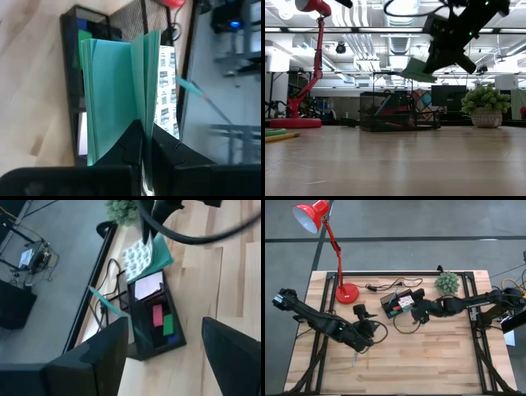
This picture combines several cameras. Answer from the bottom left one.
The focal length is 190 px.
Q1. Along the approach vector, what's the offset from the TCP to the green eraser at (167, 323), in meters? Format: JSON
A1. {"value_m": 0.235}

Q2. Does reaching the green eraser at (167, 323) mean moving the hand left or right? Format: JSON
A2. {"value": "right"}

Q3. Depth reading at the red eraser at (157, 314), in meters? Format: JSON
A3. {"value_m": 0.398}

